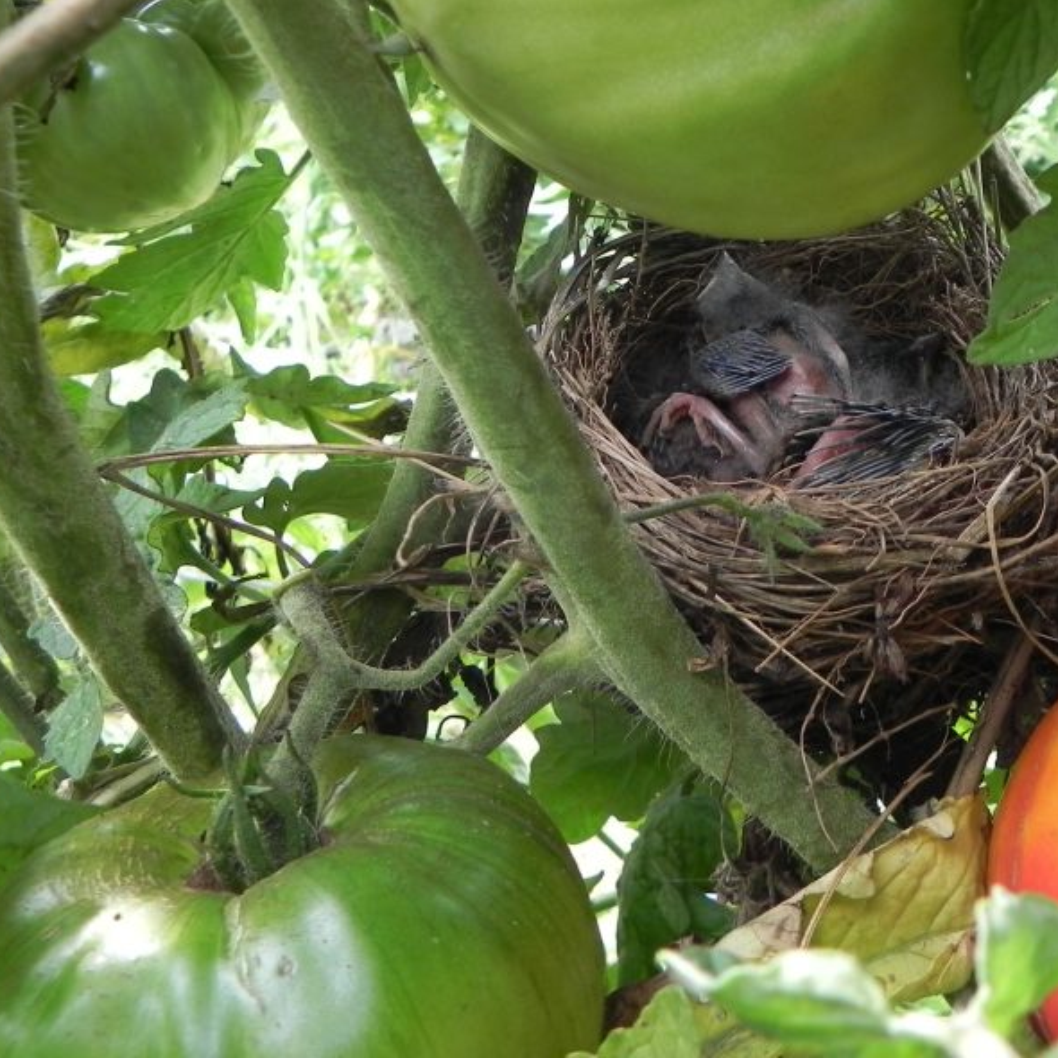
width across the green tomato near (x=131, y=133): 5 centimetres
